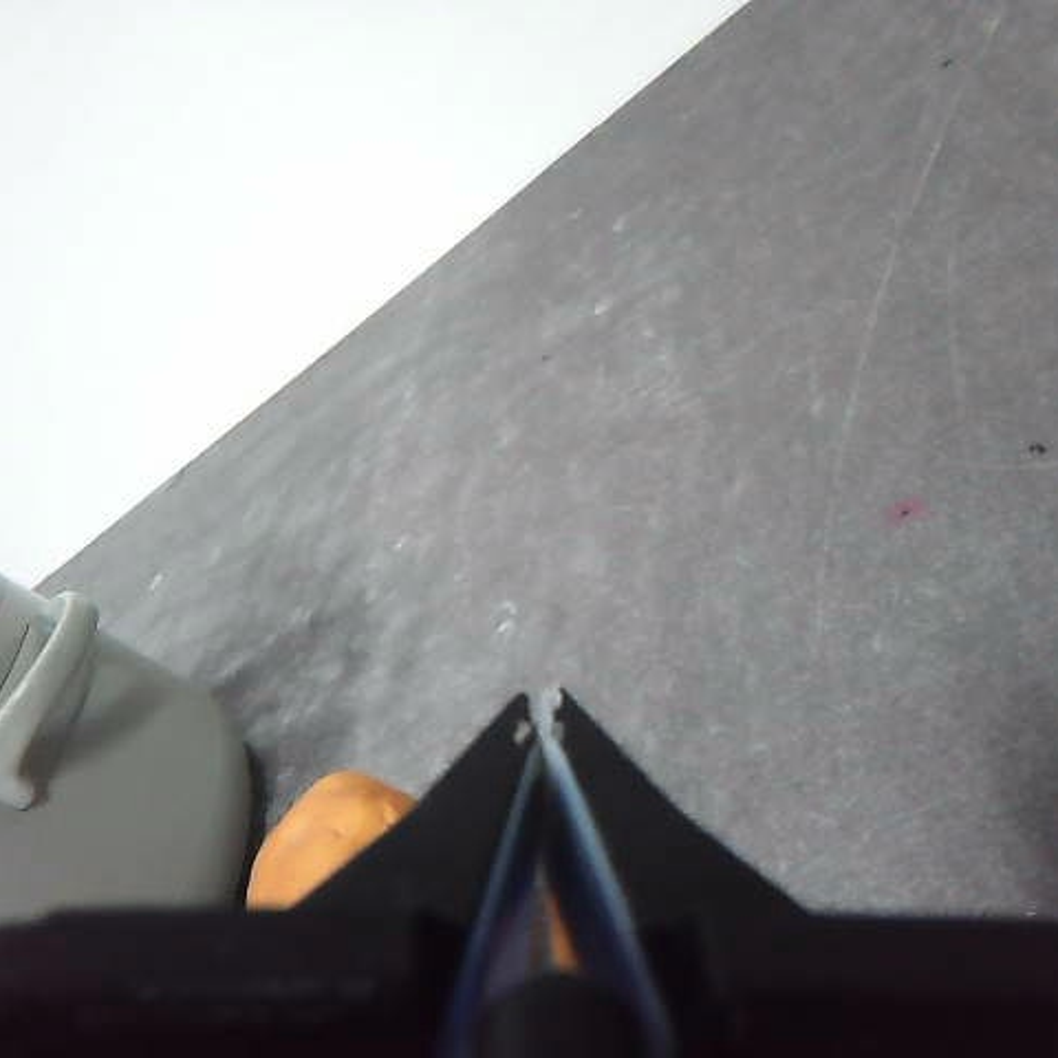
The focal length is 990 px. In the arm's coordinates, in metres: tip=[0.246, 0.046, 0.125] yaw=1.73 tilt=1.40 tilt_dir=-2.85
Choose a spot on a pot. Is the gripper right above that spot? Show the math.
Pot: at (16, 750)
Spot straight below the gripper: below the image
Gap right in the image ≈ -0.198 m
Gap up in the image ≈ 0.114 m
Image right, in the arm's axes = (cos(yaw), sin(yaw)) = (cos(1.73), sin(1.73)) = (-0.159, 0.987)
Image up, in the arm's axes = (-sin(yaw), cos(yaw)) = (-0.987, -0.159)
Move = gap right * image right + gap up * image up = -0.198 * (-0.159, 0.987) + 0.114 * (-0.987, -0.159) = (-0.081, -0.214) m
Goal = tip + move = (0.246, 0.046) + (-0.081, -0.214) = (0.165, -0.168) m
Length of the move = sqrt((-0.081)^2 + (-0.214)^2) = 0.229 m
Lined up (within 0.02 m)? 0.229 >= 0.02, so no
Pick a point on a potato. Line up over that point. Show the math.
Potato: at (325, 838)
Spot straight below the gripper: below the image
Gap right in the image ≈ -0.117 m
Gap up in the image ≈ 0.077 m
Image right, in the arm's axes = (cos(yaw), sin(yaw)) = (cos(1.73), sin(1.73)) = (-0.159, 0.987)
Image up, in the arm's axes = (-sin(yaw), cos(yaw)) = (-0.987, -0.159)
Move = gap right * image right + gap up * image up = -0.117 * (-0.159, 0.987) + 0.077 * (-0.987, -0.159) = (-0.057, -0.128) m
Goal = tip + move = (0.246, 0.046) + (-0.057, -0.128) = (0.189, -0.082) m
Length of the move = sqrt((-0.057)^2 + (-0.128)^2) = 0.140 m
Lined up before moving (within 0.02 m)? 0.140 >= 0.02, so no
